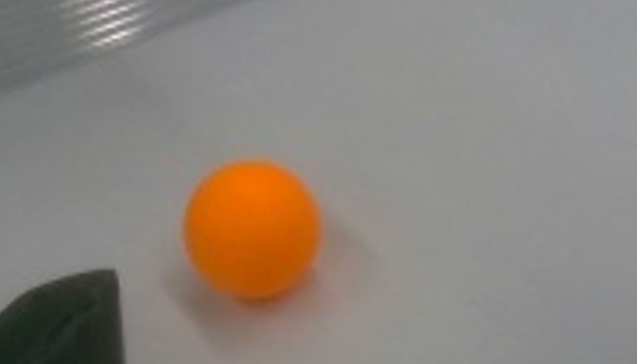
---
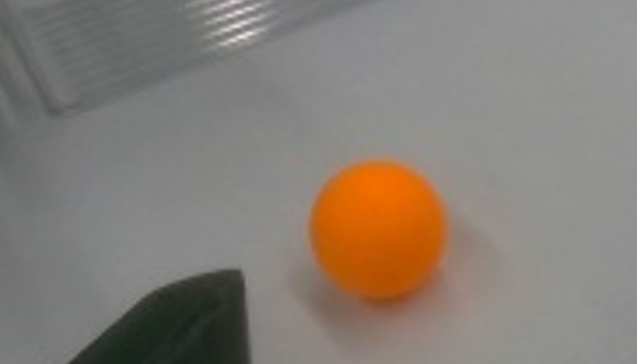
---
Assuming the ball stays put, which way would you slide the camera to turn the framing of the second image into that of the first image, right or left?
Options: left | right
right
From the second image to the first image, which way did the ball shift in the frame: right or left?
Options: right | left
left
